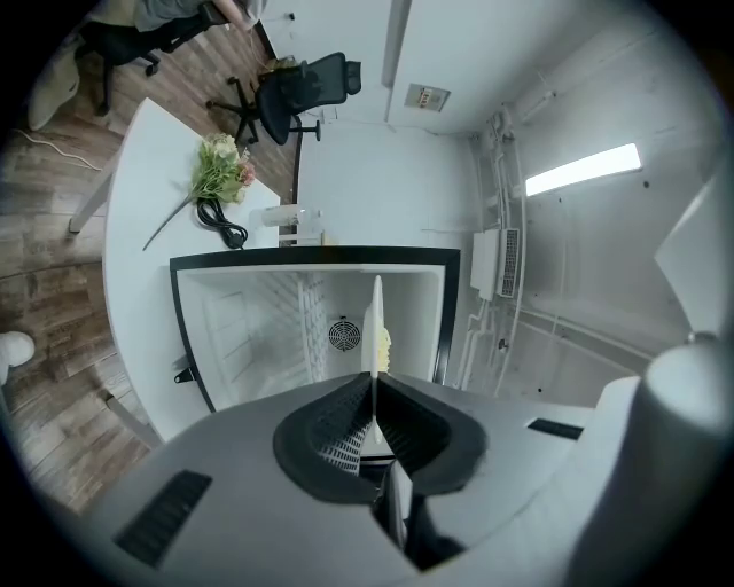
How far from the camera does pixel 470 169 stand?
2212 mm

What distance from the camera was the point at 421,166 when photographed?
222.1 centimetres

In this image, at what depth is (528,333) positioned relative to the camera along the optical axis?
196.6 cm

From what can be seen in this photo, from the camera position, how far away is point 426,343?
24.3 cm

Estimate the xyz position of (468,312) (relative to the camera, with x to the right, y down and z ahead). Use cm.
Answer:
(167.3, 35.7, 266.7)

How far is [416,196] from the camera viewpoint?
2321 mm

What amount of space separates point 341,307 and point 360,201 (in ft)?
7.675

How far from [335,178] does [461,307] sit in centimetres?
282.1

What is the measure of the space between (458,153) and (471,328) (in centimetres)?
280.2

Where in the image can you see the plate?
(373, 328)

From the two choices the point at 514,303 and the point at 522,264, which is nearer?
the point at 522,264

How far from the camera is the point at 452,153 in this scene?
2167mm

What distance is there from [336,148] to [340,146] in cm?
6.3

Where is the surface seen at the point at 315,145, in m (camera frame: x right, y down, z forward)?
(-0.805, -2.227, 2.104)

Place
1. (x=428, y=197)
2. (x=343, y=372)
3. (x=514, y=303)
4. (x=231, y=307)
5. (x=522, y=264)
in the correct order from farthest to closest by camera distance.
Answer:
1. (x=428, y=197)
2. (x=514, y=303)
3. (x=522, y=264)
4. (x=343, y=372)
5. (x=231, y=307)

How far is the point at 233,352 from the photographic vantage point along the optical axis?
0.314 meters

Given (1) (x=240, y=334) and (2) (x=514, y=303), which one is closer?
(1) (x=240, y=334)

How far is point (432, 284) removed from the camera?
0.720ft
